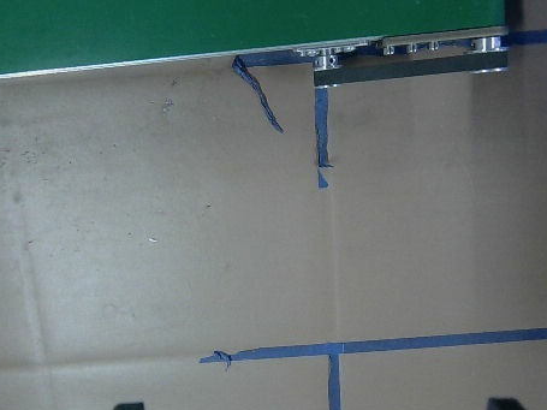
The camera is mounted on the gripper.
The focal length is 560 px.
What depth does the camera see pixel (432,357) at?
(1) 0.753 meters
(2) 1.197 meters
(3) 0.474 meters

3

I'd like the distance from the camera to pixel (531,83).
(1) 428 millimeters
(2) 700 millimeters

1

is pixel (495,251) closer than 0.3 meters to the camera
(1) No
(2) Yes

1

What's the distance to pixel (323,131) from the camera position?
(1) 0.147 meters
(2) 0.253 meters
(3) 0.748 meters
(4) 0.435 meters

4

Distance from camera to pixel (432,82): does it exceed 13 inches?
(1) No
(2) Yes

2

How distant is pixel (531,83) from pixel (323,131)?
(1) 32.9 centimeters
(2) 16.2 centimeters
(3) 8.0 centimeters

2

